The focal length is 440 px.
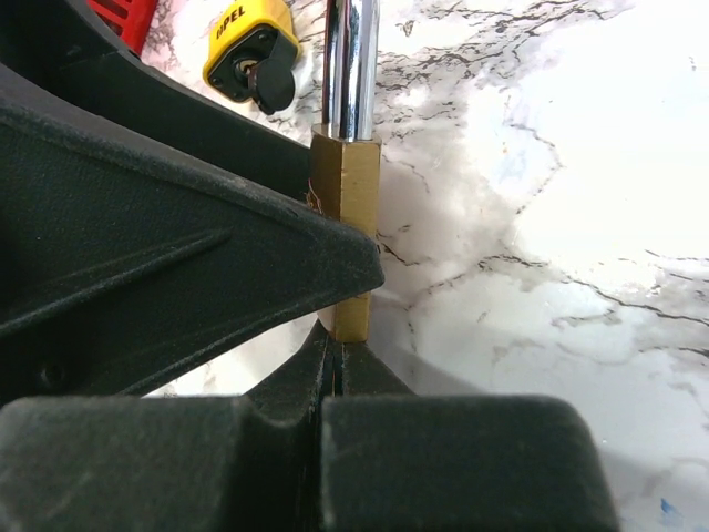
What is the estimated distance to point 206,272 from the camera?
0.09m

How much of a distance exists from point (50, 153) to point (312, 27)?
0.561ft

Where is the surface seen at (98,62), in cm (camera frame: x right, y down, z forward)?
(-8.0, -6.4, 13.3)

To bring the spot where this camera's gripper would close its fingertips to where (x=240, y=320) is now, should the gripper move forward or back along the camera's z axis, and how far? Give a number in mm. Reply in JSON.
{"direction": "back", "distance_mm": 53}

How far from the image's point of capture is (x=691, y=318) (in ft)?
0.31

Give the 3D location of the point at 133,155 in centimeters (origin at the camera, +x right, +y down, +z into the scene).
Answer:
(-3.9, -2.0, 7.5)

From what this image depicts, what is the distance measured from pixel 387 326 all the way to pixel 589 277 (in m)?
0.07

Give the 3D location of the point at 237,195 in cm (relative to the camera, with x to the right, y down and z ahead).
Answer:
(-2.3, -1.4, 8.5)

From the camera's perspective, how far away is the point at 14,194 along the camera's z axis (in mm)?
75

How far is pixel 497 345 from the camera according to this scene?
12.3 centimetres

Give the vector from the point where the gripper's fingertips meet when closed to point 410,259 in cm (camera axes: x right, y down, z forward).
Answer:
(2.4, -2.3, 0.0)

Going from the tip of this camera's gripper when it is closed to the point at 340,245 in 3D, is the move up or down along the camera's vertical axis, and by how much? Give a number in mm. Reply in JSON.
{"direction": "up", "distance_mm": 25}

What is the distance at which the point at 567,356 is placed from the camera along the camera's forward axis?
110 mm

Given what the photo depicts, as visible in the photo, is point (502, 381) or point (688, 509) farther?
point (502, 381)

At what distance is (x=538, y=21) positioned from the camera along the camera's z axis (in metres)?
0.13

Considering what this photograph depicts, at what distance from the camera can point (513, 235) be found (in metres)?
0.12

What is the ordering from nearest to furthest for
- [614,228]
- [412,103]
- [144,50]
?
[614,228] → [412,103] → [144,50]

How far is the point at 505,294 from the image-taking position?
0.12 meters

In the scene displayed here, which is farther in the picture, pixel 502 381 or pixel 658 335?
pixel 502 381

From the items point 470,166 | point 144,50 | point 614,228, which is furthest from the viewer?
point 144,50

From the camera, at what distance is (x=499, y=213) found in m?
0.13

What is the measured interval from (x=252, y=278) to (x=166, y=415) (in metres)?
0.06

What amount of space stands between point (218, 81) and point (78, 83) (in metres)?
0.09

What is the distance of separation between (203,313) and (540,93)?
4.38 inches

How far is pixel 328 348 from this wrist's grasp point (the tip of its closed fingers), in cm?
3.6

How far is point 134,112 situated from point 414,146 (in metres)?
0.10
